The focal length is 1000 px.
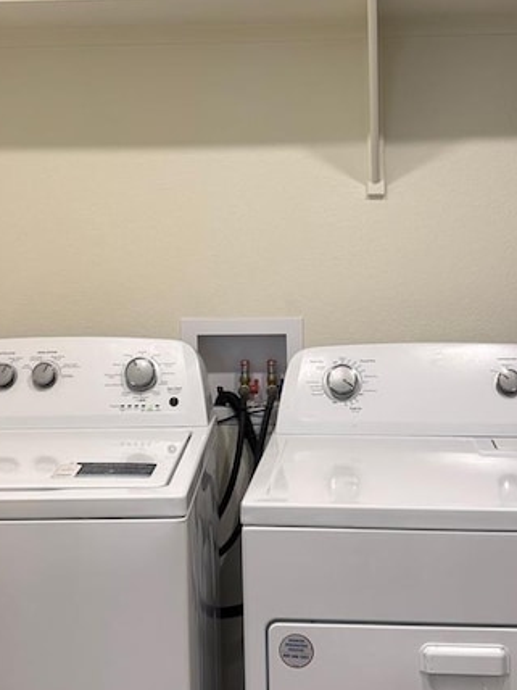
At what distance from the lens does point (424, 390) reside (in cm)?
198

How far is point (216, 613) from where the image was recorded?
85.0 inches

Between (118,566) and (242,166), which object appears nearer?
(118,566)

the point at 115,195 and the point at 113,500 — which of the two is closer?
the point at 113,500

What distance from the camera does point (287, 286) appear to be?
2.24 m

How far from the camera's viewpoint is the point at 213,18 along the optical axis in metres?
2.06

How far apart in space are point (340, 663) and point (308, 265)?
93 cm

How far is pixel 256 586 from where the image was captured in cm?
160

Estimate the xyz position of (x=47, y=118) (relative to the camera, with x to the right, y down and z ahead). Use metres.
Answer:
(-0.48, -0.51, 2.23)

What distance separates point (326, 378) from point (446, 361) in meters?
0.24

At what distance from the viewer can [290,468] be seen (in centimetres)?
178

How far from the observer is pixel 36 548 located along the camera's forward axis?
161 centimetres

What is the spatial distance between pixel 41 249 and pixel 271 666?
1.11m

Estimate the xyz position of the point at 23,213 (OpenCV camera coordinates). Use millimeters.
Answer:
(-537, -301, 2270)

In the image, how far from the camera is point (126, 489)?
1631 mm

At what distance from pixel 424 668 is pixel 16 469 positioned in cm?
75

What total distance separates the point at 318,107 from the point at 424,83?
24cm

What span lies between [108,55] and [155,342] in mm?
669

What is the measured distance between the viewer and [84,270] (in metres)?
2.28

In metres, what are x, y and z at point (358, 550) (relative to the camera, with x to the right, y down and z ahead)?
(0.15, 0.32, 1.57)

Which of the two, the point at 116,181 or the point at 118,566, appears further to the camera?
the point at 116,181
